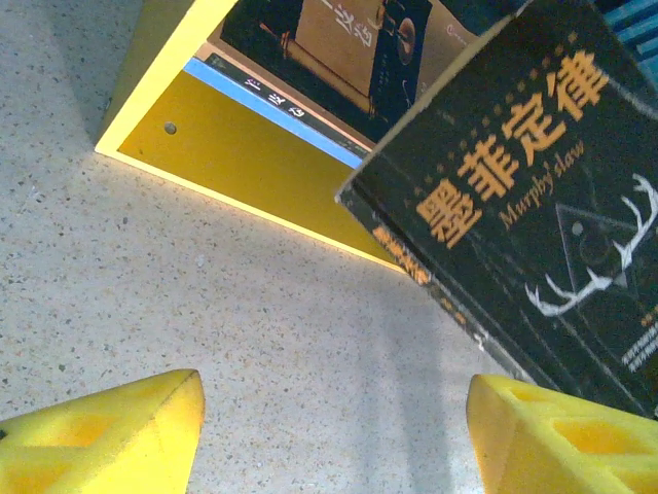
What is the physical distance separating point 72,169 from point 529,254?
0.949ft

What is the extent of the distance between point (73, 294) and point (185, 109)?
0.163 meters

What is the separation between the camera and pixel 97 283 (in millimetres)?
271

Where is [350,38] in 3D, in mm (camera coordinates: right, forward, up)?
(13, 241, 126)

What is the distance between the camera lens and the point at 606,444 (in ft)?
0.222

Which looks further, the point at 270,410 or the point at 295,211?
the point at 295,211

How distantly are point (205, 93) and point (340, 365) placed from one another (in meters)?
0.285

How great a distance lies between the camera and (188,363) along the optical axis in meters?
0.304

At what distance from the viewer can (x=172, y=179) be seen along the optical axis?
31.4 cm

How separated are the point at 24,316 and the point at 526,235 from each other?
0.289 m

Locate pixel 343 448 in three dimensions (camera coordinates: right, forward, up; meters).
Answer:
(0.015, 0.391, -0.198)

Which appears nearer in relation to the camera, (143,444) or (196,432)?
(143,444)

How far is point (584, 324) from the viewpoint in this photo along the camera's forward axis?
0.198m

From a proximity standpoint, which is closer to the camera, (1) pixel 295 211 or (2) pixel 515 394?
(2) pixel 515 394

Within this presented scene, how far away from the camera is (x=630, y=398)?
206mm

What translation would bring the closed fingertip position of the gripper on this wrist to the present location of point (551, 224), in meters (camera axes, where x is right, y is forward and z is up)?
(0.106, 0.098, 0.045)

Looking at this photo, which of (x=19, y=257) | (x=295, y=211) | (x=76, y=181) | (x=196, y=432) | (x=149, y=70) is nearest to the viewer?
(x=196, y=432)

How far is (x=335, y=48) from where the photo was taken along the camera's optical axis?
231 millimetres

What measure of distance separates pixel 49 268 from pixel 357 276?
0.282m

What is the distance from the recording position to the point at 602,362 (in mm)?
202

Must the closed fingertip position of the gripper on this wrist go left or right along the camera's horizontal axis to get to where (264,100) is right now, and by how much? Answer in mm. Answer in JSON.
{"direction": "left", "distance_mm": 35}

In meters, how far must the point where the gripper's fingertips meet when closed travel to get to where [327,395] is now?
0.315

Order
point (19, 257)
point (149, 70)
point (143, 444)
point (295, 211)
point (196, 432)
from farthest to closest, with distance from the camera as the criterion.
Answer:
1. point (295, 211)
2. point (19, 257)
3. point (149, 70)
4. point (196, 432)
5. point (143, 444)

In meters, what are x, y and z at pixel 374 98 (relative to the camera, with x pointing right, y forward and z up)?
(0.029, 0.250, 0.093)

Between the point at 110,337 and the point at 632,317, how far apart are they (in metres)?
0.314

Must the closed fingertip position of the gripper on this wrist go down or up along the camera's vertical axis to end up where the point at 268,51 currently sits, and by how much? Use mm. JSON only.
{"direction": "up", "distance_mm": 131}

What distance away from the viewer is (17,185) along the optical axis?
0.821ft
